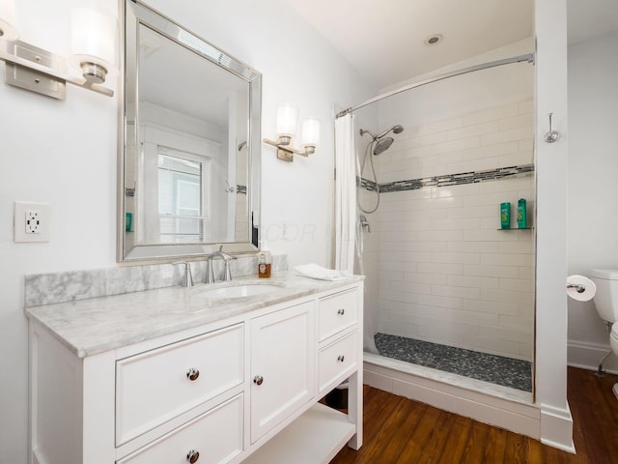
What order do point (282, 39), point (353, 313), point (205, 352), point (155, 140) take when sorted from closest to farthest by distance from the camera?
1. point (205, 352)
2. point (155, 140)
3. point (353, 313)
4. point (282, 39)

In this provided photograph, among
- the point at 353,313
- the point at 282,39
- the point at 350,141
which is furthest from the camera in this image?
the point at 350,141

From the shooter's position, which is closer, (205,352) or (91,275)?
(205,352)

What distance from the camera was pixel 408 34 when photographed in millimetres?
2223

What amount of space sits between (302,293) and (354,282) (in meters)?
0.43

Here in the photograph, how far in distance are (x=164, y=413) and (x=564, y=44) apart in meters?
2.33

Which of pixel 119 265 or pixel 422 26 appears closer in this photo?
pixel 119 265

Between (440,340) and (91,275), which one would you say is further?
(440,340)

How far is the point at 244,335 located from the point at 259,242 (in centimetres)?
82

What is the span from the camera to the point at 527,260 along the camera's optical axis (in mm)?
2334

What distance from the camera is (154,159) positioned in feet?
4.06

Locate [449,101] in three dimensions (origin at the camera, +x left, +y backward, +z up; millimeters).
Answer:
(-1291, -2688, 1193)

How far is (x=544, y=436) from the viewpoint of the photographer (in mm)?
1530

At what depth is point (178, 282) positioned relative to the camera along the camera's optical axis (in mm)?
1271

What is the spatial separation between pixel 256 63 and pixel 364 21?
958 millimetres

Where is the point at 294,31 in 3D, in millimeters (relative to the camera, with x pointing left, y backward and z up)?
(101, -1970, 1349)

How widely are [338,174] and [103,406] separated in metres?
1.99

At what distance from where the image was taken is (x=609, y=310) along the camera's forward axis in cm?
208

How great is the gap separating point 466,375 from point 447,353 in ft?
1.56

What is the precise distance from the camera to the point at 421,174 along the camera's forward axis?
280 cm

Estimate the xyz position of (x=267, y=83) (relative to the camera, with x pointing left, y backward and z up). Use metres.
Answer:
(0.25, -1.78, 0.90)

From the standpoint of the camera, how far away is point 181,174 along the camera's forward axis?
134cm

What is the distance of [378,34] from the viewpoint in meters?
2.22
